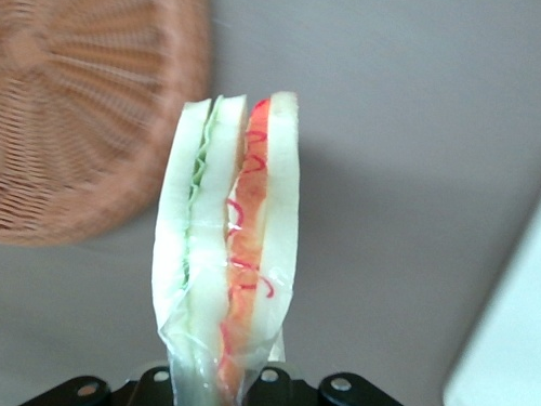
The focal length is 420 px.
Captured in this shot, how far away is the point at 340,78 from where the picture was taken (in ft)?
1.035

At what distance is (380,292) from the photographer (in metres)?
0.357

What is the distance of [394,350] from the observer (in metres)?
0.370

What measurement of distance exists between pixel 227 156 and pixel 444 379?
0.332 meters

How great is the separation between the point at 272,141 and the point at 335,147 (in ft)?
0.621

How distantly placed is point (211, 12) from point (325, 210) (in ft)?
0.575

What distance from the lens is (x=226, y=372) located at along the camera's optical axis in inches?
4.44

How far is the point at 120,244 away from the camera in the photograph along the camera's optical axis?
0.370 m

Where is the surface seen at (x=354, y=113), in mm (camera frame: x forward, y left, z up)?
(321, -63, 68)

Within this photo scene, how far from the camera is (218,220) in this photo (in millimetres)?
129

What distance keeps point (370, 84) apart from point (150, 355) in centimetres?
31.4

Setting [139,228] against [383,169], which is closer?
[383,169]

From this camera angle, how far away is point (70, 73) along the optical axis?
12.63 inches

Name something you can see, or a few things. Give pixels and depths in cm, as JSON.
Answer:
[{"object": "single sandwich", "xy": [227, 269], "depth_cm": 12.3}]

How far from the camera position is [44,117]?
0.332 meters

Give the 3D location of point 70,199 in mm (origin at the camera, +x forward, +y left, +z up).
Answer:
(336, 163, 3)

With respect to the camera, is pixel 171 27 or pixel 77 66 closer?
pixel 171 27
